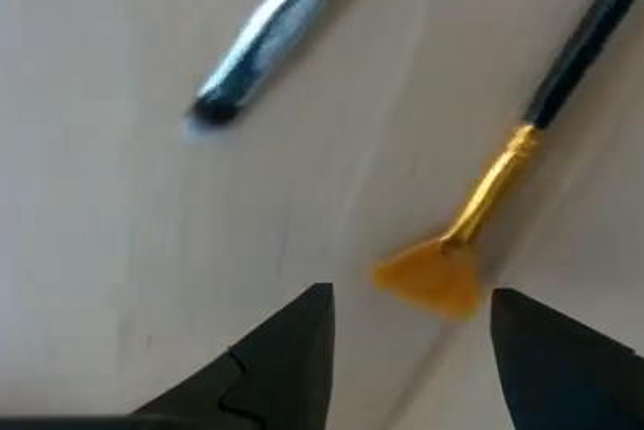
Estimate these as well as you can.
If the two vertical halves of the frame changed places, would the gold ferrule be found to the right of the centre line?
no

Which way should the gold ferrule slide to reach the nearer side edge of the photo, left or right?
right

